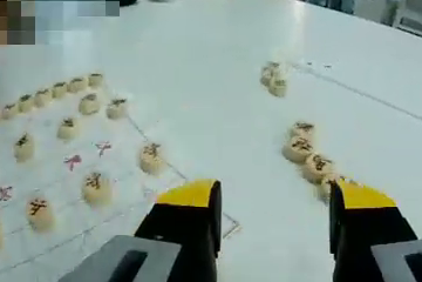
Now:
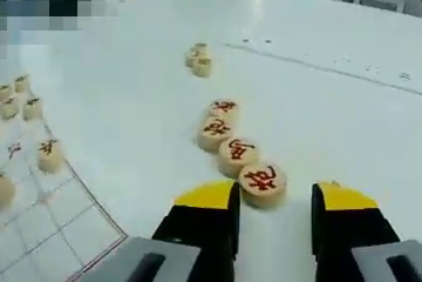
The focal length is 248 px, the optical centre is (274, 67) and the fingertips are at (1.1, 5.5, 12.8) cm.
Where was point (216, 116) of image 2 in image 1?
[299, 135]
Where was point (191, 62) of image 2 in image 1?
[267, 82]
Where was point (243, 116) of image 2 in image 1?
[318, 137]
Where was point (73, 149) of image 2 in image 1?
[174, 153]
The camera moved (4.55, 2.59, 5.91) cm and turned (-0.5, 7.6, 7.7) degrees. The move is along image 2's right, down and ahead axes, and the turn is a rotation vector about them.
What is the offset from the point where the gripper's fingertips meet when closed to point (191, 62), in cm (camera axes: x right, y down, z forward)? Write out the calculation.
Same point in image 1: (267, 82)
Lens distortion: too large to triangulate
Depth by eye ≈ 27.8 cm
Right of the camera ≈ -9.7 cm
Down from the camera ≈ -0.6 cm
From the fingertips = (right, down, depth) - fingertips = (-9.7, -0.6, 27.8) - (1.1, 5.5, 12.8) = (-10.8, -6.1, 15.0) cm
Is that point where the fingertips would close? no
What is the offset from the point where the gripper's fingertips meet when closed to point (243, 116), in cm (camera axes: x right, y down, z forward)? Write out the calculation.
Same point in image 1: (318, 137)
Lens distortion: too large to triangulate
Depth by eye ≈ 19.9 cm
Right of the camera = (x - centre x) · depth / focal length = (243 - 274) · 19.9 / 248 = -2.5 cm
Down from the camera = (y - centre y) · depth / focal length = (116 - 67) · 19.9 / 248 = 3.9 cm
From the fingertips = (right, down, depth) - fingertips = (-2.5, 3.9, 19.9) - (1.1, 5.5, 12.8) = (-3.6, -1.6, 7.1) cm
Is that point where the fingertips would close? no
